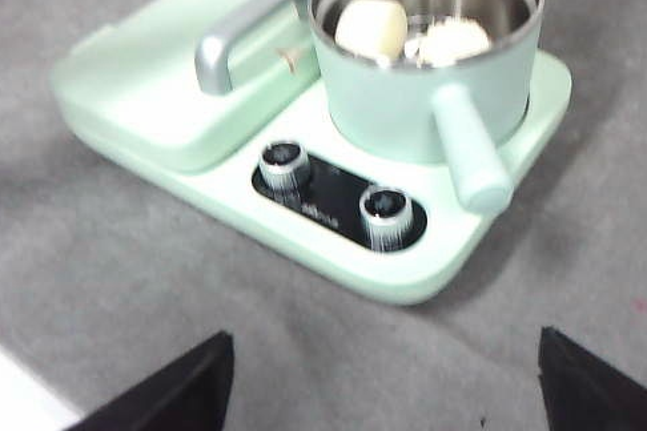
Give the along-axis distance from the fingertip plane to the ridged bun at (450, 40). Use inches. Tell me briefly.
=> 12.4 inches along the approach axis.
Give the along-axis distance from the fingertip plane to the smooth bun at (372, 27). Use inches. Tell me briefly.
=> 13.0 inches along the approach axis.
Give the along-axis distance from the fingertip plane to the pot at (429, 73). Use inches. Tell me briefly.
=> 10.1 inches along the approach axis.
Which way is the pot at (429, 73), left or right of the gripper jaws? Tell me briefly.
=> That's right.
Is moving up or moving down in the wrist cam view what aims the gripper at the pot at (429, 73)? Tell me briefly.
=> That's a move up.
